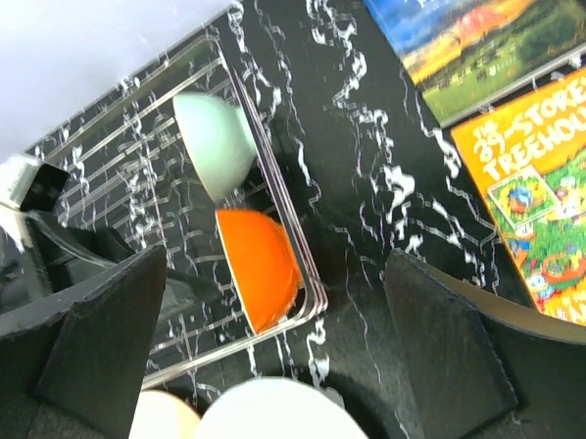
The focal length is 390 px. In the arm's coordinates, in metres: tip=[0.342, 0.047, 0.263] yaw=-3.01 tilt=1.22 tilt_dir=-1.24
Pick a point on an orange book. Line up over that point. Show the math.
Orange book: pixel (521, 150)
Going straight down, the gripper lands at: (404, 297)
Offset right in the picture ≈ 0.114 m
Offset up in the picture ≈ 0.114 m
Picture right, in the arm's axes = (cos(yaw), sin(yaw)) = (cos(-3.01), sin(-3.01)) = (-0.991, -0.131)
Picture up, in the arm's axes = (-sin(yaw), cos(yaw)) = (0.131, -0.991)
Move = offset right · picture right + offset up · picture up = 0.114 · (-0.991, -0.131) + 0.114 · (0.131, -0.991) = (-0.098, -0.128) m
New position = tip + move = (0.342, 0.047) + (-0.098, -0.128) = (0.244, -0.081) m
Distance to move = √((-0.098)² + (-0.128)²) = 0.161 m
Lined up already (within 0.02 m)? 0.161 ≥ 0.02, so no
